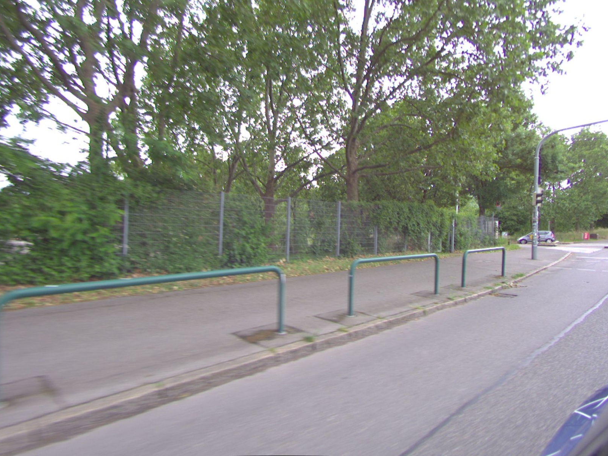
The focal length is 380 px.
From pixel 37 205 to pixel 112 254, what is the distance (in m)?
1.59

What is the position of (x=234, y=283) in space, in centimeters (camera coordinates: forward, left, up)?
(814, 152, -116)

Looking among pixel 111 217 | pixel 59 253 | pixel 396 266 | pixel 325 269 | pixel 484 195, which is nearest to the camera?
pixel 59 253

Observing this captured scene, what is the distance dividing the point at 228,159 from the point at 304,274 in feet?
59.6

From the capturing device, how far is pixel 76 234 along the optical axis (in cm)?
681

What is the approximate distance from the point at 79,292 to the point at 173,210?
2.95 meters

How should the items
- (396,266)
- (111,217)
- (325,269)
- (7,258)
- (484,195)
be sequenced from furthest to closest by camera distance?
1. (484,195)
2. (396,266)
3. (325,269)
4. (111,217)
5. (7,258)

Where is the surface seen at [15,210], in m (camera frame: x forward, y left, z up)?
(6.53, 5.21, 0.30)

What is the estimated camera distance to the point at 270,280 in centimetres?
878

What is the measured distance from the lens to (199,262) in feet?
29.4

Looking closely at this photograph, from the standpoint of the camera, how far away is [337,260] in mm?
12289

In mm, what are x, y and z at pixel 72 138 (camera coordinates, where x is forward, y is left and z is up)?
(7533, 4791, 1777)

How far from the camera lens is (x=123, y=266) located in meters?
7.86

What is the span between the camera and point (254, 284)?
821 cm

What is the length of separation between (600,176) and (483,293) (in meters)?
61.4

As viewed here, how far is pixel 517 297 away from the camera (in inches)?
330

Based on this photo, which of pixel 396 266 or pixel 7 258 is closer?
pixel 7 258

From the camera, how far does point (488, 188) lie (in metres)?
28.0

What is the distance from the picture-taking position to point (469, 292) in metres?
8.33

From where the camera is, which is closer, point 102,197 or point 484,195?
point 102,197

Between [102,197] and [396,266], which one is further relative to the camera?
[396,266]

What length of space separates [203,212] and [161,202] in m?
1.19

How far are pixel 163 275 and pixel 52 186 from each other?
110 inches
